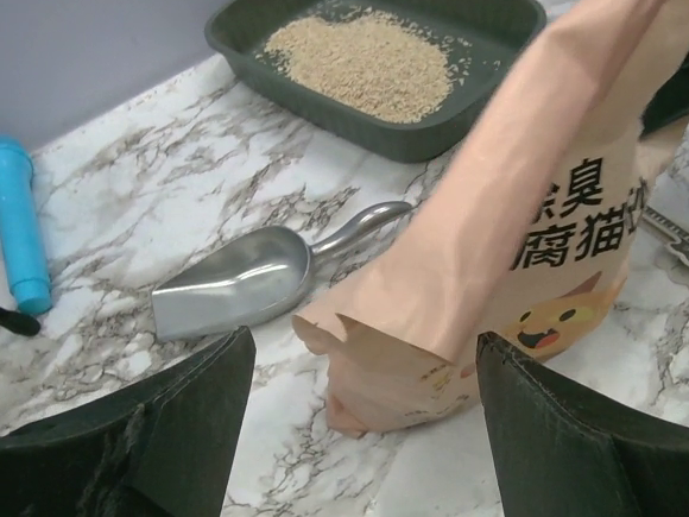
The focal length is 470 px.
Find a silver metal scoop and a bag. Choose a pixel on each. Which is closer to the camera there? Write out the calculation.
Silver metal scoop: at (257, 278), depth ≈ 42.2 cm
Bag: at (574, 202), depth ≈ 19.7 cm
Compare the depths: 19.7 < 42.2
Answer: bag
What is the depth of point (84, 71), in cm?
54.5
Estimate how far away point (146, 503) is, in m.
0.084
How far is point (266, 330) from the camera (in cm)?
39.6
